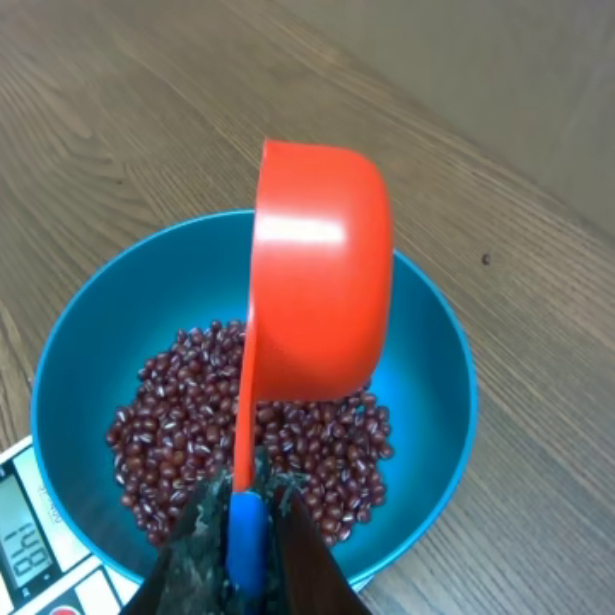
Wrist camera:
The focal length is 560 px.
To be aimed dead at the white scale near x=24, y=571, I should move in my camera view down.
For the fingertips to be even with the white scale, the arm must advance 106 mm.
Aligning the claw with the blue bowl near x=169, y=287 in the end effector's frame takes 46 mm left and 34 mm down.
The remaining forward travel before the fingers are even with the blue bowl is 180 mm.
